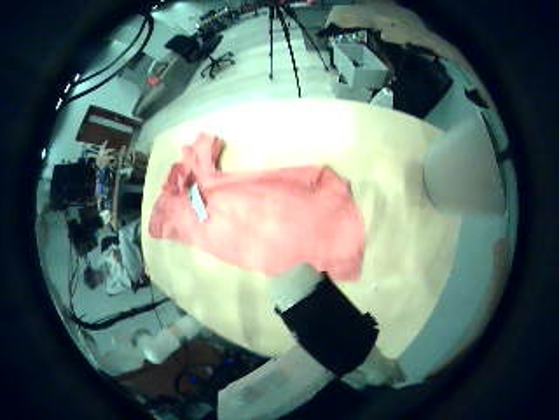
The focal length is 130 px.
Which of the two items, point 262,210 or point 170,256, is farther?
point 170,256

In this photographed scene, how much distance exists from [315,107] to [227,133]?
23.9 centimetres

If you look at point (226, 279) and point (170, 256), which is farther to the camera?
point (170, 256)

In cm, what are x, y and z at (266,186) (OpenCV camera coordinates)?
(-1.7, -3.9, 25.5)

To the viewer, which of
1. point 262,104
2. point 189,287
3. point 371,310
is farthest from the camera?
point 189,287

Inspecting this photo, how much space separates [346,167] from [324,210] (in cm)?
10.0

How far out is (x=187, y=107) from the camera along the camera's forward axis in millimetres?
1592

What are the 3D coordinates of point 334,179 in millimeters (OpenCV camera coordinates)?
(106, -48, 220)

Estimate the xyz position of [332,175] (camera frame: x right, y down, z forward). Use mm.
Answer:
(101, -54, 217)

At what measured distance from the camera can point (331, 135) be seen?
0.247 meters

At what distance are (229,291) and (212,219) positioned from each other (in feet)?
0.670

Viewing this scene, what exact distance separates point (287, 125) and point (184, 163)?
30.6 cm

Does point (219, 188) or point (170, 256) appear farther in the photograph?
point (170, 256)

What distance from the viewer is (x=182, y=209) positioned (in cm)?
32.7

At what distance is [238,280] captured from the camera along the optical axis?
0.304 meters

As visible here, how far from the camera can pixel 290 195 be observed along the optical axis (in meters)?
0.255

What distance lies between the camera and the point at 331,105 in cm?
24.6

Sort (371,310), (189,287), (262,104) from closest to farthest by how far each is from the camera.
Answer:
(371,310) < (262,104) < (189,287)

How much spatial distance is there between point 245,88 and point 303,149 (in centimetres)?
171.6

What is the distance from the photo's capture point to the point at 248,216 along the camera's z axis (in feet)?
0.941

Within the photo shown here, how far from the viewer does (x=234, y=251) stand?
0.290 m

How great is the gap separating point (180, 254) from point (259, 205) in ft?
1.143

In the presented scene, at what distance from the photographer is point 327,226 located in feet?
0.795
